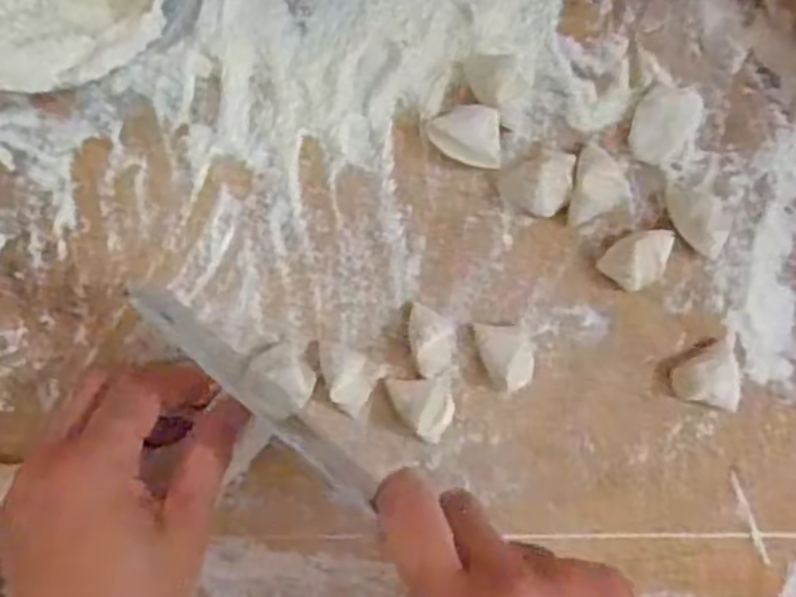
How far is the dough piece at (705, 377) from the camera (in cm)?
36.5
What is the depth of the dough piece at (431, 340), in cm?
36.1
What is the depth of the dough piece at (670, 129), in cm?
35.7
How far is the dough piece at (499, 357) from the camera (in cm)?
36.3
